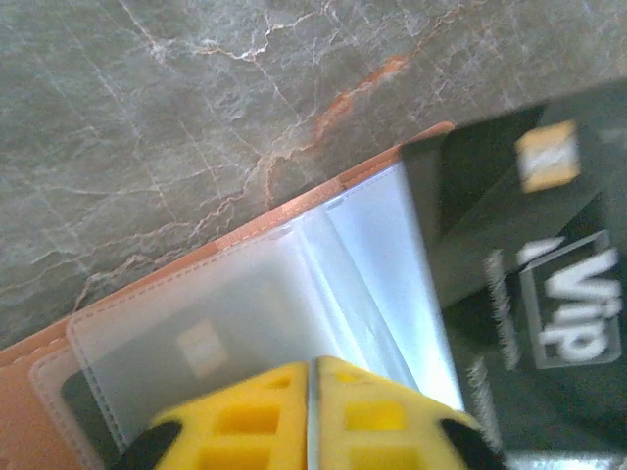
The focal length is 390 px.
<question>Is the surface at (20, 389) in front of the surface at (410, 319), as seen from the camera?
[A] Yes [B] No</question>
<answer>A</answer>
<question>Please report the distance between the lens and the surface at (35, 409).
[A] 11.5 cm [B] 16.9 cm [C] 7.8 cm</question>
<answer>C</answer>
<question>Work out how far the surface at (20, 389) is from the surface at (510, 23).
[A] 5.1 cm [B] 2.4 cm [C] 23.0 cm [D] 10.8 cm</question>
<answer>C</answer>
